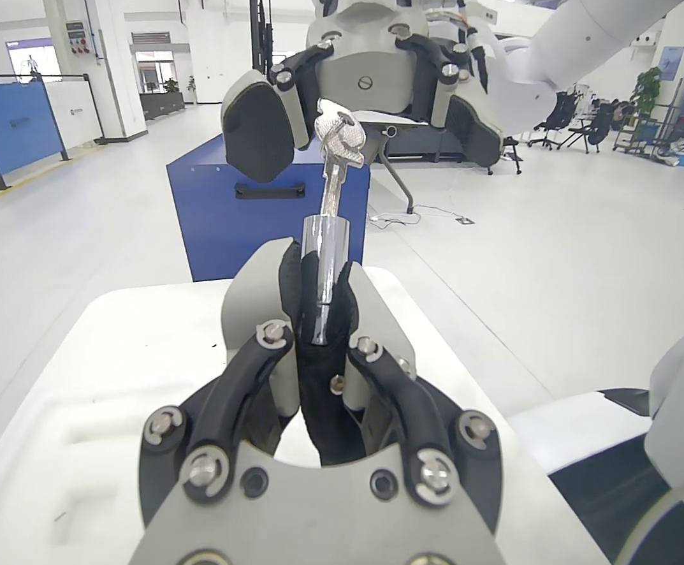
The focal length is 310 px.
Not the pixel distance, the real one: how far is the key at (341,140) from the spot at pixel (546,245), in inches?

104.8 in

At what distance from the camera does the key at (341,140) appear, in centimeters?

12.4 cm

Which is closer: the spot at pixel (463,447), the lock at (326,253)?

The spot at pixel (463,447)

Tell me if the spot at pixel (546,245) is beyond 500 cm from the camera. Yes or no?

No

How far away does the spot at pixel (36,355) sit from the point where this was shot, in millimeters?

1133 mm

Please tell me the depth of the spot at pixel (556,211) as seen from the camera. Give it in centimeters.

290.7 cm

